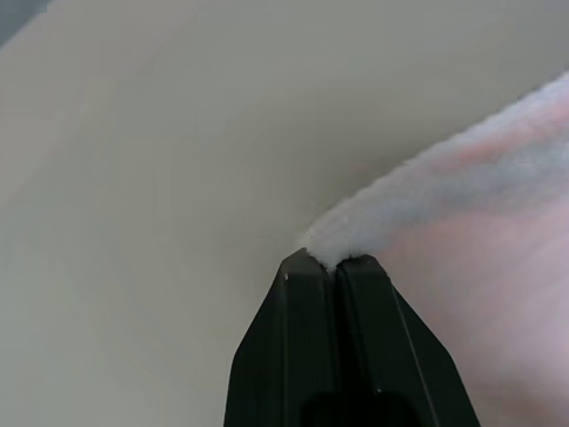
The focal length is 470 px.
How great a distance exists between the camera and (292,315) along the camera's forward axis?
0.068 metres

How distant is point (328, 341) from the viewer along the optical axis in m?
0.065

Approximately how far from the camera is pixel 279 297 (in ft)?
0.241

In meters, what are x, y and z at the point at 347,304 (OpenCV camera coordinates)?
(0.010, 0.014, 0.072)

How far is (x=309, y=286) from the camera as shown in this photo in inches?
2.91

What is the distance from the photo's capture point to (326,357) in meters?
0.063

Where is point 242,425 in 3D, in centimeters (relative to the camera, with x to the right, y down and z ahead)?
(-0.5, 2.7, 5.8)

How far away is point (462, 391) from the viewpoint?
0.208 ft

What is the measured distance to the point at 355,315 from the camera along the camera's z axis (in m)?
0.069

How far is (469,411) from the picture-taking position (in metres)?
0.061

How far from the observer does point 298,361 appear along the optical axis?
0.062 meters
